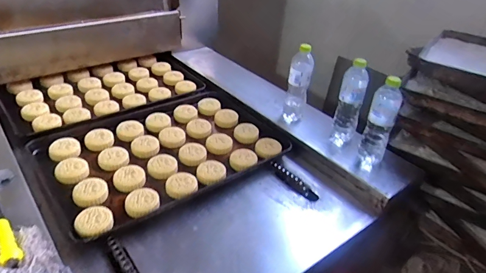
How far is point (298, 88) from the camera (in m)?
1.02
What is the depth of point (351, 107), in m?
0.95
